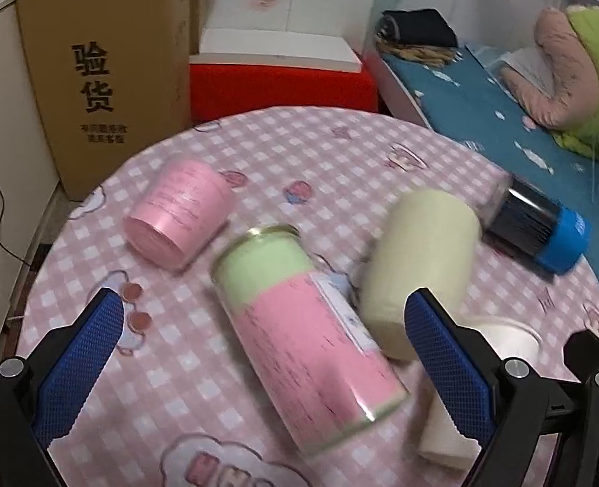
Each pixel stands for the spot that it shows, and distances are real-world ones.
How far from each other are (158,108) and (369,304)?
2.992 ft

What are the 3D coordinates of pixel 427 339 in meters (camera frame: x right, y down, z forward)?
(0.038, 0.029, 0.101)

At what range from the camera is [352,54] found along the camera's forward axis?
1334 mm

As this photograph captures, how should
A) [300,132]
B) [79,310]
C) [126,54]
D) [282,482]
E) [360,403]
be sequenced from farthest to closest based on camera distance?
[126,54] → [300,132] → [79,310] → [282,482] → [360,403]

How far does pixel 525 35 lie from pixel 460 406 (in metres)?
2.185

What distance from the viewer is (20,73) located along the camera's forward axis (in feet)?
2.293

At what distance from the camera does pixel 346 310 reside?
0.198 meters

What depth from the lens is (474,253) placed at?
9.72 inches

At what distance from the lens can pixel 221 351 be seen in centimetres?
23.4

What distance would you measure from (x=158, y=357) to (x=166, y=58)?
836 millimetres

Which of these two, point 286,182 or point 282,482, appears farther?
point 286,182

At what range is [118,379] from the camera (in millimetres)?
206

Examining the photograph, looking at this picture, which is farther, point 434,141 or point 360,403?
point 434,141

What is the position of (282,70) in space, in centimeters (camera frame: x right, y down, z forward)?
(-5.4, -62.3, 121.4)

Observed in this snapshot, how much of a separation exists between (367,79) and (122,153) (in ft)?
3.126

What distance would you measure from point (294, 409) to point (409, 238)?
0.129 metres

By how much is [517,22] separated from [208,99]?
65.59 inches

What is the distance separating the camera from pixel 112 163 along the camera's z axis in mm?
1025

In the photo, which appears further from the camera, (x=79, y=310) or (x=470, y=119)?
(x=470, y=119)

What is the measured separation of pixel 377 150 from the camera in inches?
15.81

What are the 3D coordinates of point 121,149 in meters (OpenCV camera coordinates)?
(-0.545, -0.277, 0.992)

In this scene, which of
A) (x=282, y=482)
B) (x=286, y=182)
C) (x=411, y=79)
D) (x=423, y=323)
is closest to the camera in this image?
(x=423, y=323)

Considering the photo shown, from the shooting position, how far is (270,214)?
31.8 centimetres
